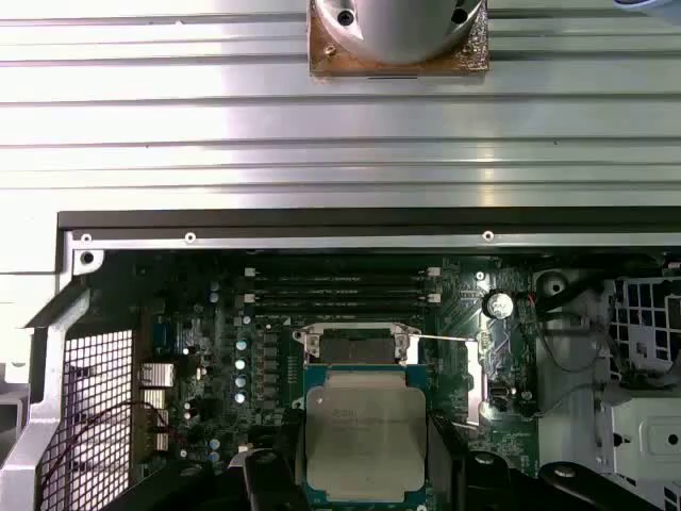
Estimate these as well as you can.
how far away is pixel (322,349) from the camera in this shot
335 mm, roughly.
Check whether pixel (369,276) lies at a greater depth than pixel (424,220). Answer yes or no.
yes
How far does the camera sit from pixel (152,311)?
I'd estimate 318 mm.
How far does pixel (470,35) lie from the point of view of this shot?
The camera is 366 mm from pixel (470,35).
what's the real distance pixel (424,220) to pixel (369,276)
About 150 mm, straight-line.
Please tell me the depth of pixel (596,16) as seen from the camera.
371 mm, roughly.
